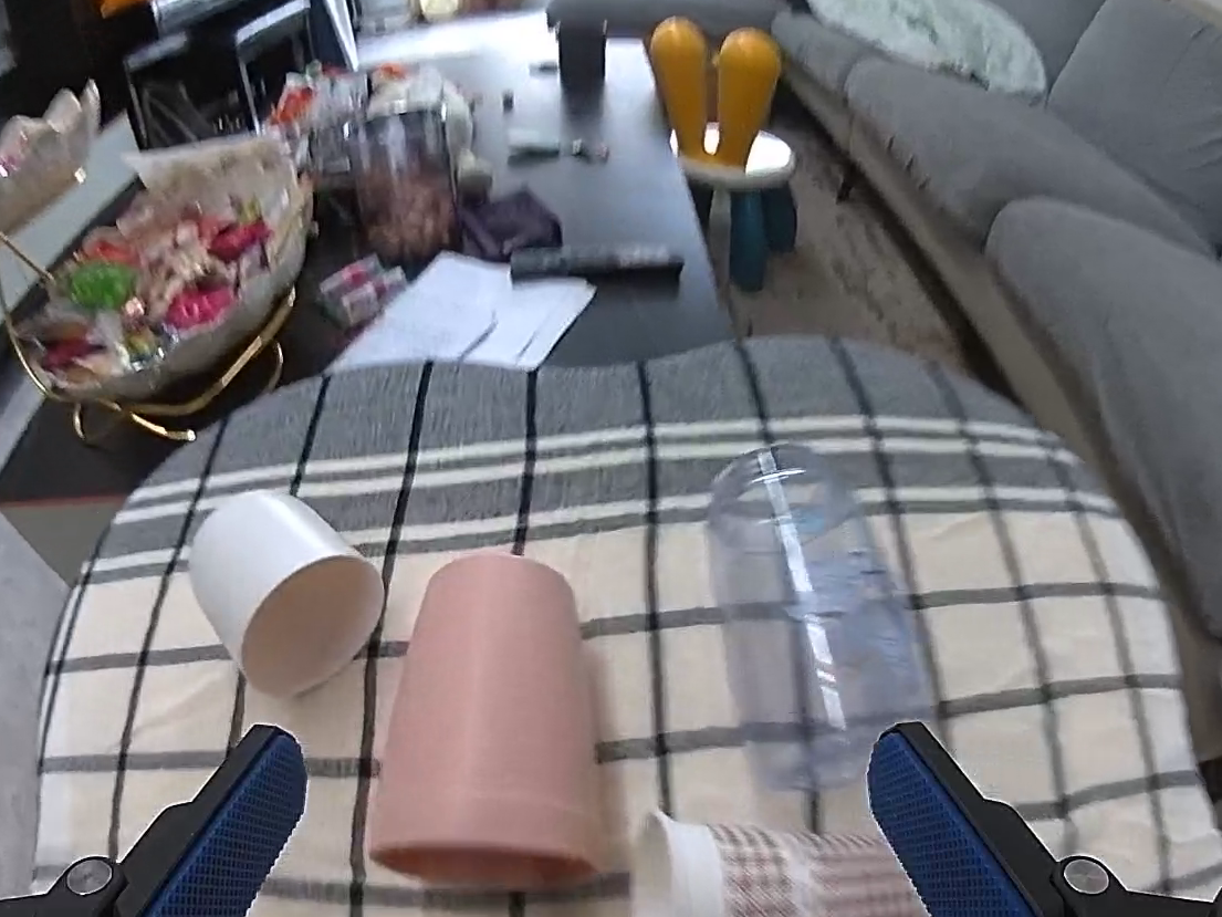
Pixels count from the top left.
Moving the paper cup @ <284, 592> over to the pink cup @ <487, 791> requires a horizontal shift in the frame to the right.
the on-screen vertical direction for getting the pink cup @ <487, 791> to the paper cup @ <284, 592> is up
